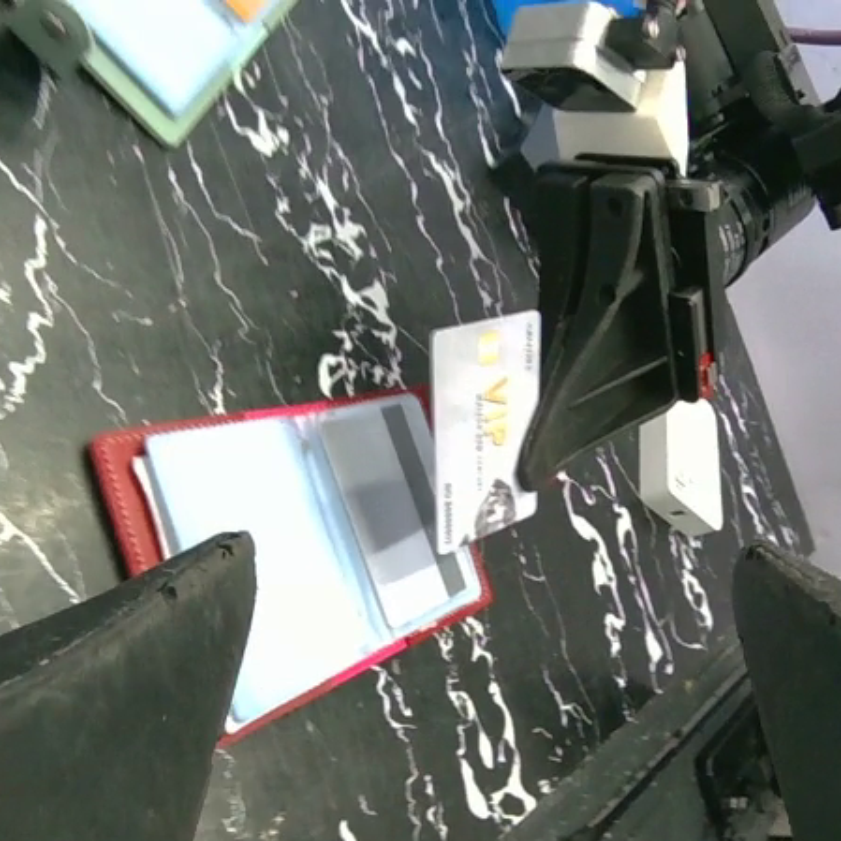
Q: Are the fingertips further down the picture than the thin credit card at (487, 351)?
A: Yes.
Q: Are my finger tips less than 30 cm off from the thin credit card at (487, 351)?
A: Yes.
